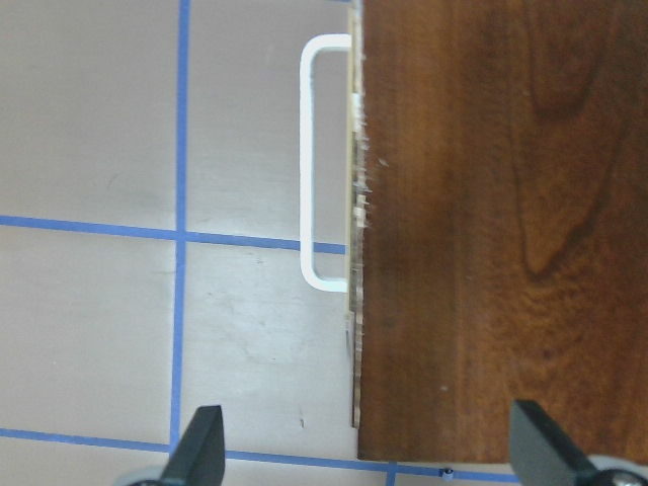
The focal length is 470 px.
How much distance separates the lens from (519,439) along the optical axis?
13.8cm

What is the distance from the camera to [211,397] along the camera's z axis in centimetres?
50.1

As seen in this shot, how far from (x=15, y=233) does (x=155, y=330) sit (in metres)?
0.173

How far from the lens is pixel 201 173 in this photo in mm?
465

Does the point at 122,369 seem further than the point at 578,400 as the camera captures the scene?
Yes

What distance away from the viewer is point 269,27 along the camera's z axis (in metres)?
0.443

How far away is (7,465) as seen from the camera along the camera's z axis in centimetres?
51.8

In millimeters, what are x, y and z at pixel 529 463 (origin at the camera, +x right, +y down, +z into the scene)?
(57, 61, 132)

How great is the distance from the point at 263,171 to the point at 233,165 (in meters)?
0.030

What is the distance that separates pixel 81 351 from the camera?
496 mm

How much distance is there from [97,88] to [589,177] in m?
0.432

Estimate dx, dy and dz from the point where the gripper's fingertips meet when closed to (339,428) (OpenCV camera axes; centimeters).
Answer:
(0.1, 14.0, 34.5)

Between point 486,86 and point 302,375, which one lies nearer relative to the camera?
point 486,86

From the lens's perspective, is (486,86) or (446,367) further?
(446,367)

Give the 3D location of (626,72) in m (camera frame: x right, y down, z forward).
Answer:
(0.157, -0.091, 0.245)

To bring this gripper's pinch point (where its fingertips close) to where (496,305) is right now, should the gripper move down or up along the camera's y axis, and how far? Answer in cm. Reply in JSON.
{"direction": "up", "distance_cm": 2.3}

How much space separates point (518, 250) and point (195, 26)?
0.361 metres

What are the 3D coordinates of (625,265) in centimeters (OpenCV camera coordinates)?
(16.6, 1.2, 26.0)

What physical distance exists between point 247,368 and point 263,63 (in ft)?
1.010

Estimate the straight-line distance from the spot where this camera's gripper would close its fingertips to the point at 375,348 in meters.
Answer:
0.111

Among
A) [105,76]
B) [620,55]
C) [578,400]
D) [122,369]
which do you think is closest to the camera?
[620,55]

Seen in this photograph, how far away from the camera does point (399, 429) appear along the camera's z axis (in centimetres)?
27.6

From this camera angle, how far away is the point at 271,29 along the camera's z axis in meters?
0.443

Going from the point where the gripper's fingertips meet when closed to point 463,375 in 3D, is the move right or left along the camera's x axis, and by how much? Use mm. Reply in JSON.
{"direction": "right", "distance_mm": 66}

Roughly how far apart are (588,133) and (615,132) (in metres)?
0.014

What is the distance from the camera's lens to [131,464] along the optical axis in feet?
1.689

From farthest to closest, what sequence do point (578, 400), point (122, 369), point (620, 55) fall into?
point (122, 369) > point (578, 400) > point (620, 55)
